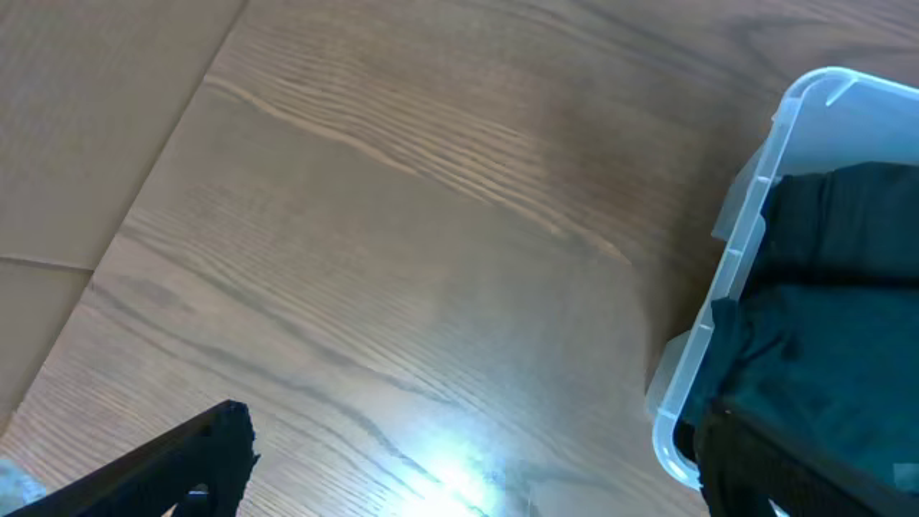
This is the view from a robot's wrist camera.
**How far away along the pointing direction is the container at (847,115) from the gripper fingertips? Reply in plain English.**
Along the tool axis, the container at (847,115) sits beyond the tool tip by 0.263 m.

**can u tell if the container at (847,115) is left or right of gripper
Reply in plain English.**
To reach the container at (847,115), the hand has to go right.

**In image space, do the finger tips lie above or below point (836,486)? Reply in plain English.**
In the image, the finger tips are above point (836,486).

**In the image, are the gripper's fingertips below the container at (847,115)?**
Yes.

